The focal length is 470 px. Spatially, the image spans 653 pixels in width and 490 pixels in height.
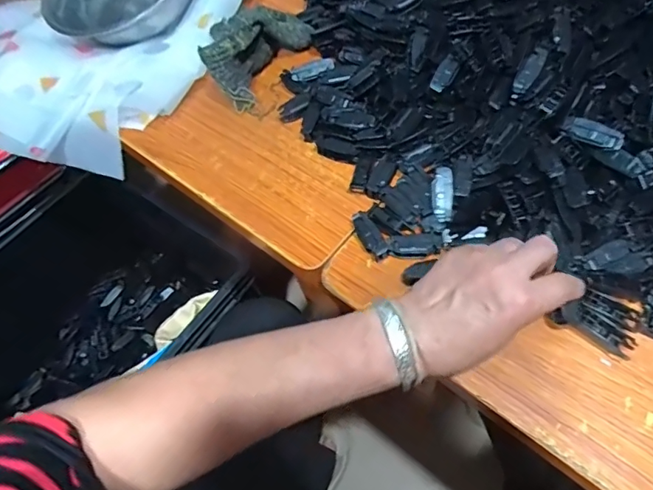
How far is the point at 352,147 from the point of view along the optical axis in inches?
18.84

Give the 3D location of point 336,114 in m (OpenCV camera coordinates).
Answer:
(0.013, -0.138, 0.496)

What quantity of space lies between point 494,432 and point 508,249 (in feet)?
2.038

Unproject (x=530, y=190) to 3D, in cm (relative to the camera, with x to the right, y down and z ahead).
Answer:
(17.8, -4.7, 39.3)

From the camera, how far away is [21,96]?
60.7 centimetres

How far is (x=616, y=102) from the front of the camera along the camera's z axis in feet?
1.302

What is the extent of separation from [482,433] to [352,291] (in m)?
0.563

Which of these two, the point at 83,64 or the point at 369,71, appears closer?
the point at 369,71

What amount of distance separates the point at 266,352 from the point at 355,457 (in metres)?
0.632

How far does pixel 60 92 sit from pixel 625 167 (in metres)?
0.617

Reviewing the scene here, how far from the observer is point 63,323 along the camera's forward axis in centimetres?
99.3

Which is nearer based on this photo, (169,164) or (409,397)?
(169,164)

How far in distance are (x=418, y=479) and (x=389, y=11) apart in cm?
75.2

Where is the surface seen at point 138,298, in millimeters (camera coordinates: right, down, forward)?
(-377, 107, 1019)

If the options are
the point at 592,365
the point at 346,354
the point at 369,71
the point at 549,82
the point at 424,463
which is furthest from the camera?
the point at 424,463

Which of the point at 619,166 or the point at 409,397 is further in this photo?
the point at 409,397

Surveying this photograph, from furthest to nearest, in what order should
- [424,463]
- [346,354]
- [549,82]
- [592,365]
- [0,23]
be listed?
[424,463], [0,23], [549,82], [592,365], [346,354]

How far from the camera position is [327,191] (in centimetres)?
46.9

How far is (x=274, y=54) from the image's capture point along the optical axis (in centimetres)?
58.8

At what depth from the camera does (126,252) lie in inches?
40.94

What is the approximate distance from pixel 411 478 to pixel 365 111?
0.661 m

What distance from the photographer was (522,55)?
41.8cm

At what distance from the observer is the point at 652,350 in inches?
13.65
